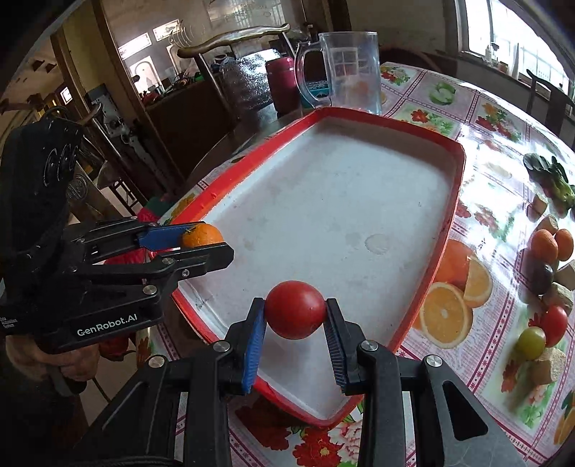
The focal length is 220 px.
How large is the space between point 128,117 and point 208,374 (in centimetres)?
123.3

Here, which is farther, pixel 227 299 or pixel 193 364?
pixel 227 299

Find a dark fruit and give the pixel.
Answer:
(542, 277)

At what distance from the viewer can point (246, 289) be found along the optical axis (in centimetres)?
16.6

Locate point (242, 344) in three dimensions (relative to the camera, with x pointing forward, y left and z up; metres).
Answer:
(0.081, 0.020, -0.039)

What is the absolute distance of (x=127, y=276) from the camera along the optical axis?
3.50 inches

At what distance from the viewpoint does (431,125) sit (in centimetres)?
25.8

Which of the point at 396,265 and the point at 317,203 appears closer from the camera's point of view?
the point at 396,265

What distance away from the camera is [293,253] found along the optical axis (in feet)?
0.581

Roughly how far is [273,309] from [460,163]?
0.765ft

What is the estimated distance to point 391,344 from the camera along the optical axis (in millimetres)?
106

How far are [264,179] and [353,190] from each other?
10.0cm

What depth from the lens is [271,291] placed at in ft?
0.386

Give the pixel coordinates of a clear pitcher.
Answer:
(344, 61)

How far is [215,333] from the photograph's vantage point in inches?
5.69

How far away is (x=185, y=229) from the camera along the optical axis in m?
0.157

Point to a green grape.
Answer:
(530,342)

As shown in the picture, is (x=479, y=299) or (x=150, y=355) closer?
(x=479, y=299)

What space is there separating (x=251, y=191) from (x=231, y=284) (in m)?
0.110

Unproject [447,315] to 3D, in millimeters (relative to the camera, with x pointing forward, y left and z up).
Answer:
(122, -109, -48)

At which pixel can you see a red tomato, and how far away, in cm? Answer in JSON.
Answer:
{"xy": [296, 309], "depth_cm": 10.5}
